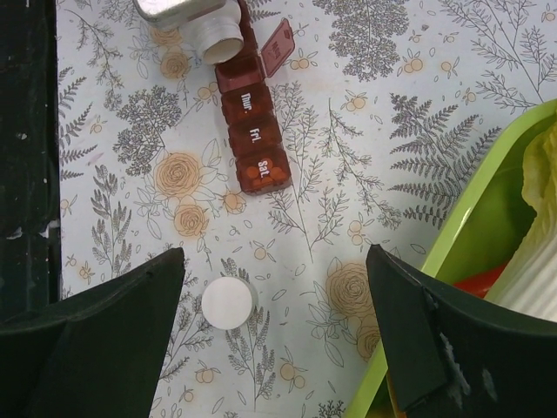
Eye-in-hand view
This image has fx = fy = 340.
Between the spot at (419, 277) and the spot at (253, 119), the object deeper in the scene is the spot at (253, 119).
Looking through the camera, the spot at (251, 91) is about 27.2 centimeters away.
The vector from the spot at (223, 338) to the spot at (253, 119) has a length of 16.9 centimeters.
